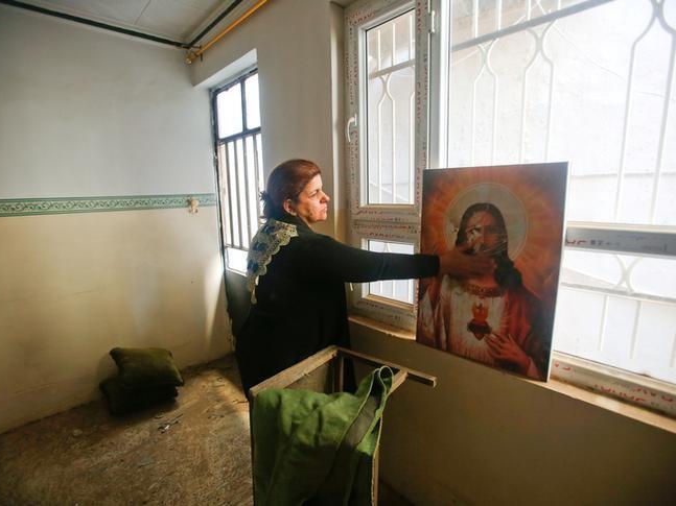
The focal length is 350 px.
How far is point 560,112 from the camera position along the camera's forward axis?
105cm

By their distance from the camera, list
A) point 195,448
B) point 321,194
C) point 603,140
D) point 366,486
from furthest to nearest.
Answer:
point 195,448, point 321,194, point 603,140, point 366,486

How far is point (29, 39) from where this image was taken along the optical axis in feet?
6.88

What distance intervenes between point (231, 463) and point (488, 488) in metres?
1.34

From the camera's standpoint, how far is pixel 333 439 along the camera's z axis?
804mm

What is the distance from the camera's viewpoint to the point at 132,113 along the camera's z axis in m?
2.48

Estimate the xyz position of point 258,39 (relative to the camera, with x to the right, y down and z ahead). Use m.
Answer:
(-0.45, -1.22, 1.98)

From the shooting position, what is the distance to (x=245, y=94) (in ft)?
8.47

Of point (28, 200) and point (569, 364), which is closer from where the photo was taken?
point (569, 364)

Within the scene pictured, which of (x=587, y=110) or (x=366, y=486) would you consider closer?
(x=366, y=486)

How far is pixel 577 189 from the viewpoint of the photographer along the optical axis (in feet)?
3.45

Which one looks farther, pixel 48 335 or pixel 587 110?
pixel 48 335

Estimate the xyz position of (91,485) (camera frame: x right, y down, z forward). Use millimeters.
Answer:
(-1269, 1198, 1784)

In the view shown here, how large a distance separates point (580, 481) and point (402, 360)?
655 millimetres

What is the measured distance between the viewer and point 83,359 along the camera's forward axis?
2.45 m

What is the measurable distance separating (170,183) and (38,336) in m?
1.35

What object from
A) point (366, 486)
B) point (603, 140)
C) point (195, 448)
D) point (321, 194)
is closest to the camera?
point (366, 486)

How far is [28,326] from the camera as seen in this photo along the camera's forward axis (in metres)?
2.24

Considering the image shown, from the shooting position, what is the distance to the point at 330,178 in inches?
63.9

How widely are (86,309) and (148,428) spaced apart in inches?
37.1

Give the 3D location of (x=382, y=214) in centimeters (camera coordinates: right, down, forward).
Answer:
(20, -17, 152)

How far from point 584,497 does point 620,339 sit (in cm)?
48

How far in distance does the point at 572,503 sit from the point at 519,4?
5.07 ft
